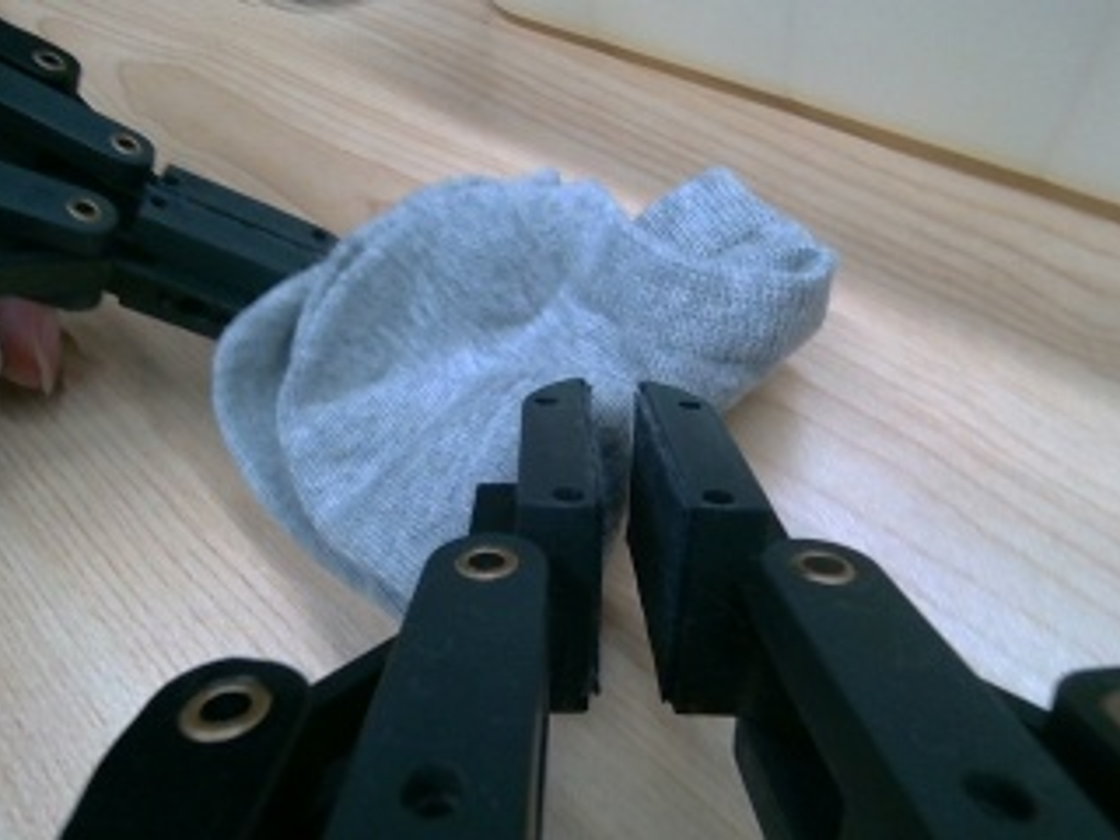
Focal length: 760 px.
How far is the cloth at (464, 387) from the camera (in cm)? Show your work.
Actual span ≈ 8.3 cm
Edge pixels: (281, 516), (746, 191)
Span in pixels = √((746 − 281)² + (516 − 191)²) = 567 px
Depth = focal length × actual span ÷ span in pixels = 760 × 8.3 ÷ 567 = 11.1 cm
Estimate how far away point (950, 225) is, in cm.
15.5
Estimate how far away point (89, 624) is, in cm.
13.1
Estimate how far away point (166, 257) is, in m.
0.133
